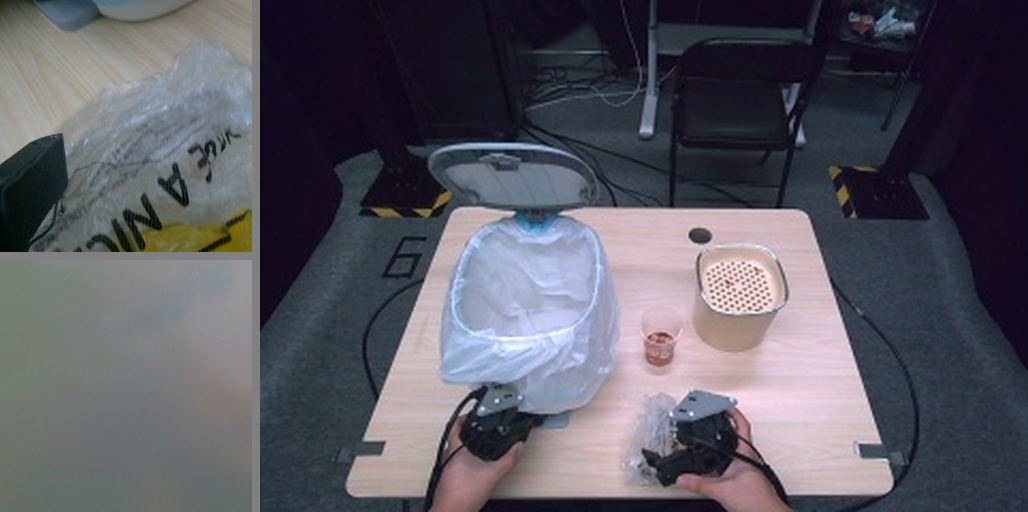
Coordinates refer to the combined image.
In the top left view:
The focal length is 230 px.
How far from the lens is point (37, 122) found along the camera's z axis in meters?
0.17

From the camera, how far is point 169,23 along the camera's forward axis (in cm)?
19.2

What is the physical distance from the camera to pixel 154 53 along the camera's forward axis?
0.586 ft

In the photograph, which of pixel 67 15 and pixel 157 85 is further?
pixel 67 15

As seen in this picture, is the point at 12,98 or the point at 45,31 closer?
the point at 12,98

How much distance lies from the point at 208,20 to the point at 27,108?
16.1cm

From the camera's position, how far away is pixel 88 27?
0.20 meters

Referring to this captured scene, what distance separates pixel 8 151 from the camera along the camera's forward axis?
6.17 inches

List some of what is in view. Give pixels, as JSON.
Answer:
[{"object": "crumpled clear plastic bag", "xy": [166, 158]}]

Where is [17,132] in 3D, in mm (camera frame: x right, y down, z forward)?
(-73, 5, 163)

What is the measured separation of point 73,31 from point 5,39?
0.06 m

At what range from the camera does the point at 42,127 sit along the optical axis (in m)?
0.16

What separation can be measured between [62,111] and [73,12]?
0.10 meters

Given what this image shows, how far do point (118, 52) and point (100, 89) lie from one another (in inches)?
1.54

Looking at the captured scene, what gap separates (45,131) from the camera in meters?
0.16

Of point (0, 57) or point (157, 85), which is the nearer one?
point (157, 85)

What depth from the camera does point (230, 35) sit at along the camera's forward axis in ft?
0.58

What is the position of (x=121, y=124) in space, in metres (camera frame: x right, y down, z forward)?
(-0.002, -0.001, 0.134)
